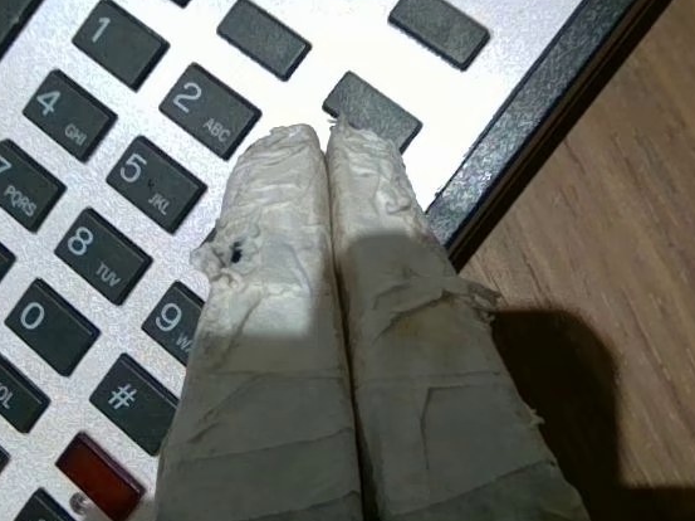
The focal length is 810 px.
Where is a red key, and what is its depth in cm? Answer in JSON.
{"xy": [112, 488], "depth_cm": 13.6}
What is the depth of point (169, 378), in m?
0.136
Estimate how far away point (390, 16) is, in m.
0.131
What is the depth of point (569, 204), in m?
0.169
